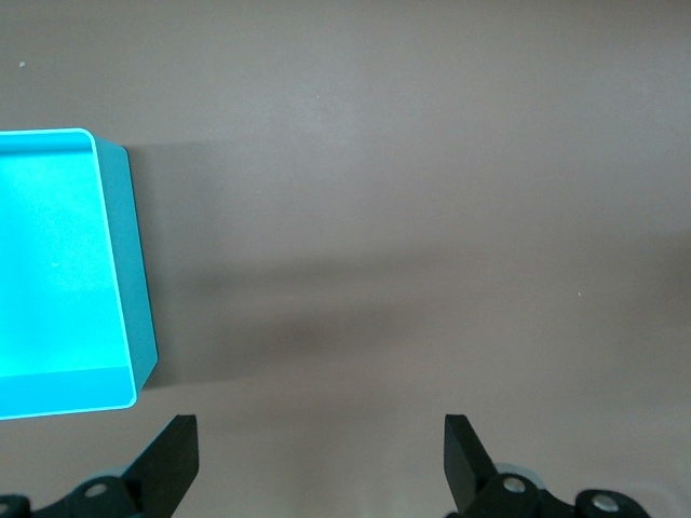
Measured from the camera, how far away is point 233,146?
1.781 feet

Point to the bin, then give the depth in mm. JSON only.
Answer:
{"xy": [124, 248], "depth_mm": 503}

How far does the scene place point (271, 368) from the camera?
61.2cm

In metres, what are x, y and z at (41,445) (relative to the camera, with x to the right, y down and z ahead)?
(-0.449, 0.265, 0.606)

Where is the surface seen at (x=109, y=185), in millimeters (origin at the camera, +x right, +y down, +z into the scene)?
(-273, -90, 474)

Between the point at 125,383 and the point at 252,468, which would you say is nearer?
the point at 125,383

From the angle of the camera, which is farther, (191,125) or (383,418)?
(383,418)

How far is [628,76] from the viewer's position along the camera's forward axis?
0.568 metres

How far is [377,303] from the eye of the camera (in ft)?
1.984

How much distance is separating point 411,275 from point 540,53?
1.125 ft

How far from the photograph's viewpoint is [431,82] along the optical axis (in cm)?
54.7

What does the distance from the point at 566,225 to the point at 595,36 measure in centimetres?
25.3

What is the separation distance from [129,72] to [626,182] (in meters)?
0.690

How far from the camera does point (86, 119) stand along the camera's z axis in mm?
521

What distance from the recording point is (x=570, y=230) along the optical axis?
607 mm

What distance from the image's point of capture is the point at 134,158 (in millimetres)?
536

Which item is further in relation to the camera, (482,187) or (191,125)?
(482,187)

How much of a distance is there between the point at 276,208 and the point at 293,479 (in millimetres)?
423
